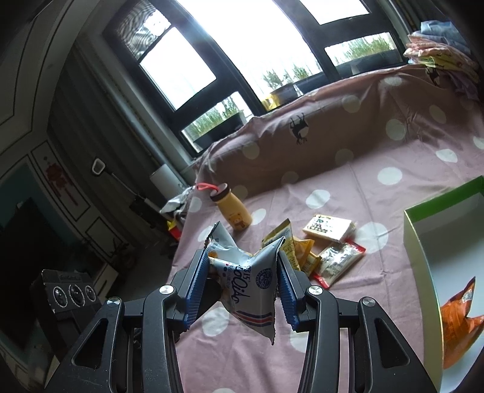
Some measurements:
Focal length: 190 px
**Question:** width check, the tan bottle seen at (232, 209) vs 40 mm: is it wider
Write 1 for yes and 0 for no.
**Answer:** 1

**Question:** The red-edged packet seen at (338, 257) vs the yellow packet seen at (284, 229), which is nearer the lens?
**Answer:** red-edged packet

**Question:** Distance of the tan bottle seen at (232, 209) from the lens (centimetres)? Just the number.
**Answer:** 51.3

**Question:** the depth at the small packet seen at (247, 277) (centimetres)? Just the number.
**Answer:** 10.2

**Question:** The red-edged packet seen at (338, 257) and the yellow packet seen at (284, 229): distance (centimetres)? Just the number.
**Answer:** 11.3

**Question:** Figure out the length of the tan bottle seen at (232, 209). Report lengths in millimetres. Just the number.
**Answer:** 136

